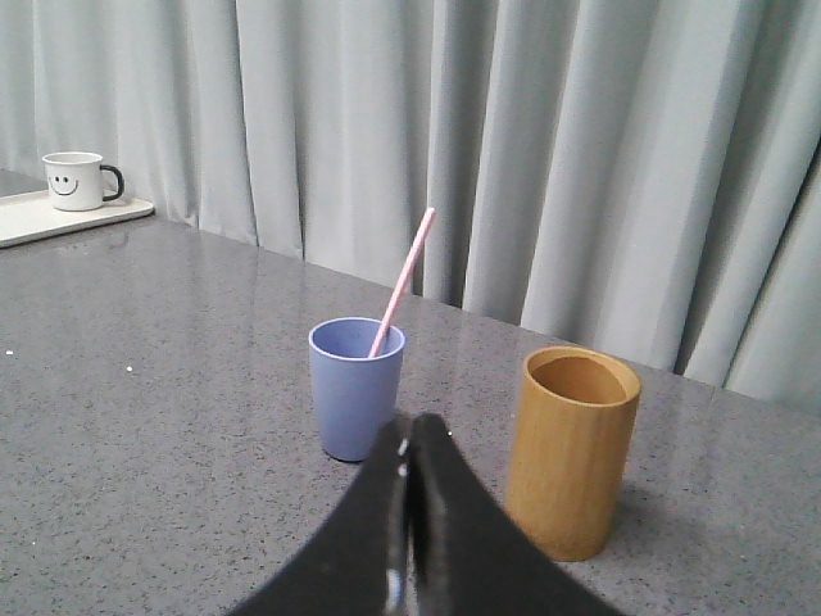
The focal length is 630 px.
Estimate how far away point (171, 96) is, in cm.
102.8
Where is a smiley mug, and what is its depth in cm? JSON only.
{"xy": [72, 172], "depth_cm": 108.7}
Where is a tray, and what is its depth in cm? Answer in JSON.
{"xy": [30, 218], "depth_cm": 105.9}
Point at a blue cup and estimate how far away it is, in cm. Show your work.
Position in the image: (354, 388)
Endpoints: (357, 317), (357, 461)
Span in pixels = 461 − 317 = 144 px
True span ≈ 12.1 cm
Distance from the camera = focal length × true span / span in pixels = 630 × 12.1 / 144 = 52.9 cm
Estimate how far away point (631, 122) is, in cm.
71.0
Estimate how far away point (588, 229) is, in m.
0.758
